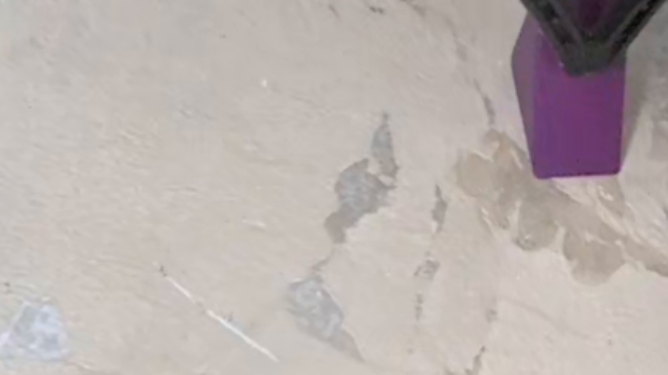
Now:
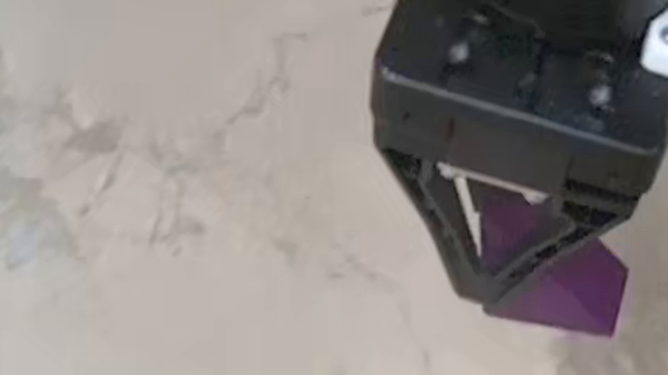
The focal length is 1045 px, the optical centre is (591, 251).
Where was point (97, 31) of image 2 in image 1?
out of view
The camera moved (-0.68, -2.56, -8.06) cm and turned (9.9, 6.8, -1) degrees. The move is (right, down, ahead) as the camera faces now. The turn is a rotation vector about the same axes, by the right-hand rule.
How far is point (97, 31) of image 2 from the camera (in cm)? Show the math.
In image 1: out of view, so can't triangulate
Estimated depth: about 43.2 cm
